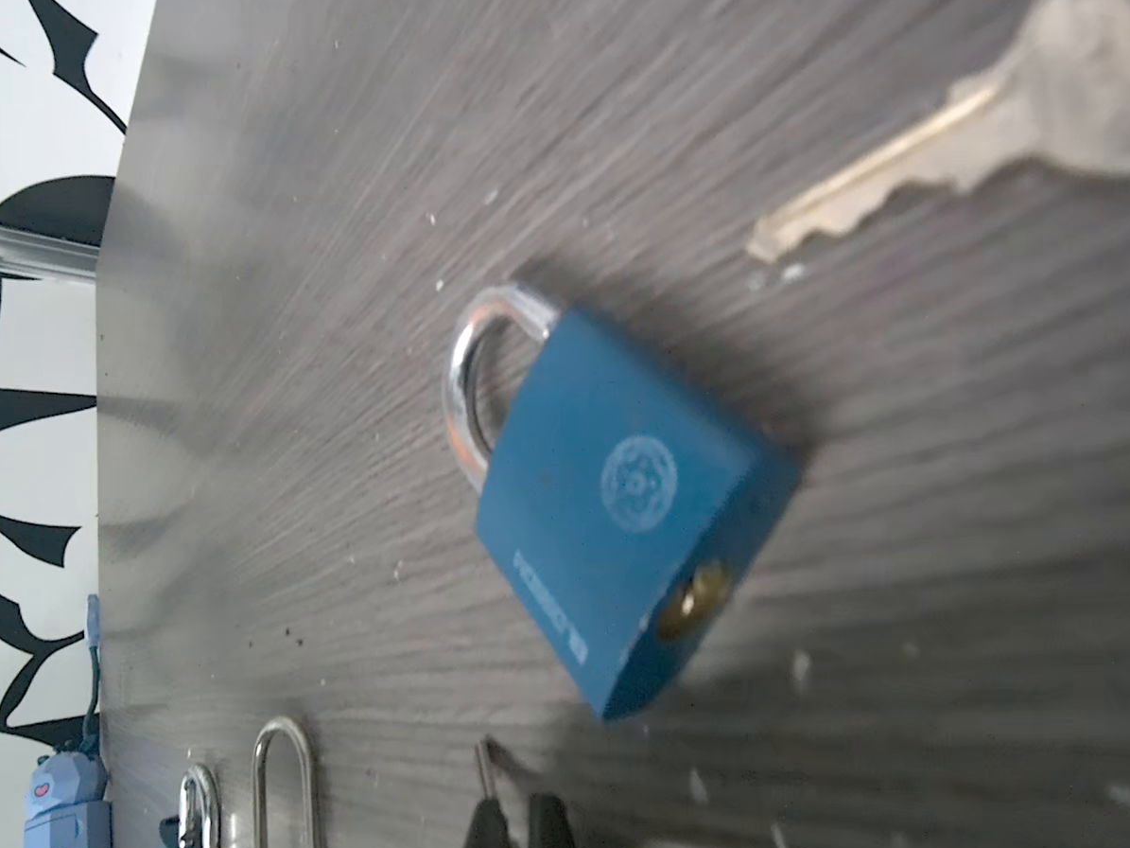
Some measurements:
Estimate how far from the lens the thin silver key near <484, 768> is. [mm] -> about 115 mm
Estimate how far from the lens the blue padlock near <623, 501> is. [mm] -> about 73 mm
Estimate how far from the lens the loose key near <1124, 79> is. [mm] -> about 50 mm
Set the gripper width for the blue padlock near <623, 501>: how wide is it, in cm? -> about 3.6 cm
